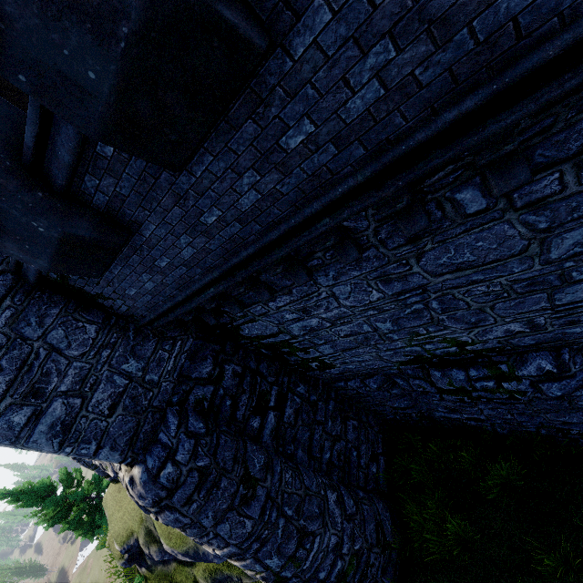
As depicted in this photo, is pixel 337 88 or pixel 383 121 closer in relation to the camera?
pixel 337 88

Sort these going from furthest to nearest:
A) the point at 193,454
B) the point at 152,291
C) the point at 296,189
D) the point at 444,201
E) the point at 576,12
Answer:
the point at 193,454, the point at 152,291, the point at 444,201, the point at 296,189, the point at 576,12

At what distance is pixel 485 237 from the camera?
3824mm

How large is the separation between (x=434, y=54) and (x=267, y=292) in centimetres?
412

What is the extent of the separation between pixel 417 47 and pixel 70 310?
7.32 meters

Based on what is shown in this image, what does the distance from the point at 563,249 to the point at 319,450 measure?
7.84 m

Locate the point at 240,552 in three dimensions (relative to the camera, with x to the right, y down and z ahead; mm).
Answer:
(-1188, 6022, 6727)

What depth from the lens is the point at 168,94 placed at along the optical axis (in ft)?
6.67

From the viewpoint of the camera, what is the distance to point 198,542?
276 inches

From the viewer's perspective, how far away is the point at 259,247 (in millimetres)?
3803

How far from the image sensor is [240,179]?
303 cm

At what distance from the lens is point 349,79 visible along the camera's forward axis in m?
2.15

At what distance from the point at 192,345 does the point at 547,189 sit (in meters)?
7.77

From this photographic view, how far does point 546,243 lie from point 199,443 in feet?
24.0

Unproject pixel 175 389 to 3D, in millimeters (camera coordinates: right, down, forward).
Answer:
(-2915, 2458, 7316)

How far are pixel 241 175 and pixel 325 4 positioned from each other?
4.90 ft

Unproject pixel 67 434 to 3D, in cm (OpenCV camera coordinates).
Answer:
(-441, 283, 575)

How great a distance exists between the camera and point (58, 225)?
3404 millimetres

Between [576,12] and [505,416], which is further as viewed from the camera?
[505,416]

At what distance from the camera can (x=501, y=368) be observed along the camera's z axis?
6.61m

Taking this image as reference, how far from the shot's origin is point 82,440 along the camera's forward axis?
589 centimetres

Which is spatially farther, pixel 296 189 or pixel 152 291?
pixel 152 291

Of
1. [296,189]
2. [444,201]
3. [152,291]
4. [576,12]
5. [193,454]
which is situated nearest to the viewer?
[576,12]
